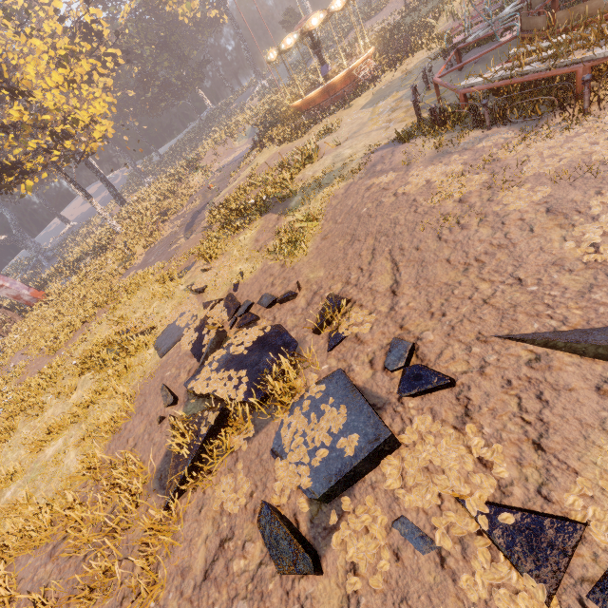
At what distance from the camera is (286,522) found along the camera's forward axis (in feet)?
12.9

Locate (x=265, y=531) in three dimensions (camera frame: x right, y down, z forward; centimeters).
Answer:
(-51, 303, 405)

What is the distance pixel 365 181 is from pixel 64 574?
1152 centimetres

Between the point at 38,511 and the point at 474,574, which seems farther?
the point at 38,511

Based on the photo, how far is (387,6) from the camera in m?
37.5

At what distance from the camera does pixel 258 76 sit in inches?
2307

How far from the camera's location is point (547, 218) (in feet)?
16.4

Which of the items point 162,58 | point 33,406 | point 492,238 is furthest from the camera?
point 162,58

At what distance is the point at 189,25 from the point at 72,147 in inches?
2097

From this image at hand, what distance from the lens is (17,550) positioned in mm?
6301

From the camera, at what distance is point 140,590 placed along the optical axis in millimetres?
4434

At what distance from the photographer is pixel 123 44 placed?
50.3m

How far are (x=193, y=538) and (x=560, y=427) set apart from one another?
5113 millimetres

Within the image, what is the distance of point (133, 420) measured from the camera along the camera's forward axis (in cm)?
763

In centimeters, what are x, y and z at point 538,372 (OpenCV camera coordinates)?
(288, 85, 373)

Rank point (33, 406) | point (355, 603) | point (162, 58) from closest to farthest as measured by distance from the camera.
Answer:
point (355, 603) → point (33, 406) → point (162, 58)

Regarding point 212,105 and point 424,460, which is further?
point 212,105

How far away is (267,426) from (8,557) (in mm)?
6302

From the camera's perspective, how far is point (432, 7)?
26484 mm

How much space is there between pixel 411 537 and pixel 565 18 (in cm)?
1235

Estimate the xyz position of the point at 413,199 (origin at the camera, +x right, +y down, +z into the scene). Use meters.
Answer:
(2.65, -2.51, 7.34)

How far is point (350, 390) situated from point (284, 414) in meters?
1.31
